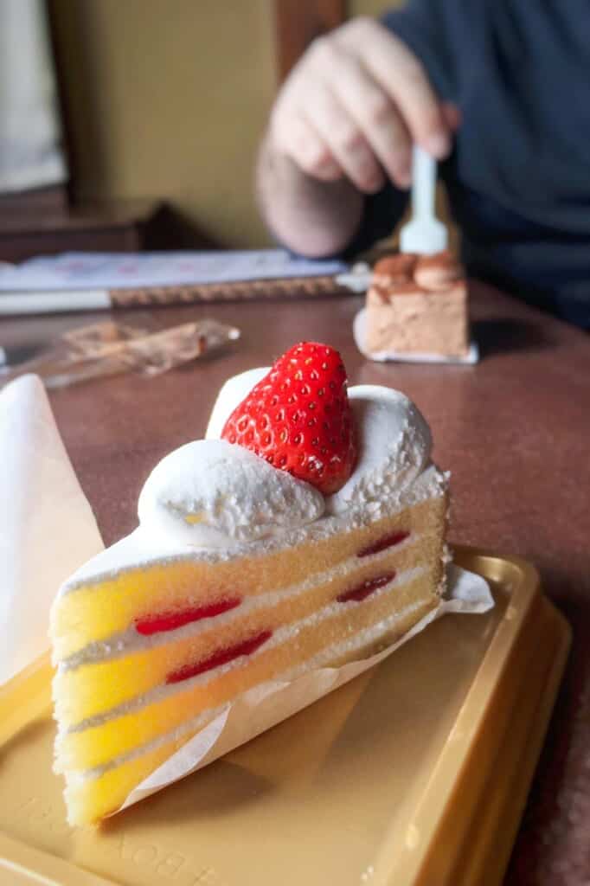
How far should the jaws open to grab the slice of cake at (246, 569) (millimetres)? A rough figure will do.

Approximately 59 millimeters

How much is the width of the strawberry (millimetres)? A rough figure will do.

Approximately 29 millimeters

